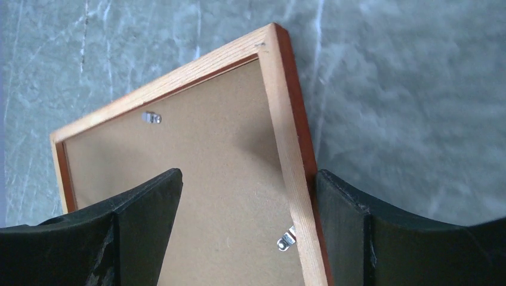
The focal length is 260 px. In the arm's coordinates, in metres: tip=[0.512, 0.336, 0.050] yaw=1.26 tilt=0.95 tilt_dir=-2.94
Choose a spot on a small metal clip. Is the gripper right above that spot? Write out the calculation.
Small metal clip: pixel (287, 241)
Going straight down, the gripper lands at: (270, 167)
Error right in the image ≈ 0.012 m
Error up in the image ≈ -0.048 m
Image right, in the arm's axes = (cos(yaw), sin(yaw)) = (cos(1.26), sin(1.26)) = (0.306, 0.952)
Image up, in the arm's axes = (-sin(yaw), cos(yaw)) = (-0.952, 0.306)
Move = error right * image right + error up * image up = 0.012 * (0.306, 0.952) + (-0.048) * (-0.952, 0.306) = (0.049, -0.003) m
New position = tip + move = (0.512, 0.336) + (0.049, -0.003) = (0.561, 0.333) m
Length of the move = sqrt(0.049^2 + (-0.003)^2) = 0.049 m
Lined up (within 0.02 m)? 0.049 >= 0.02, so no
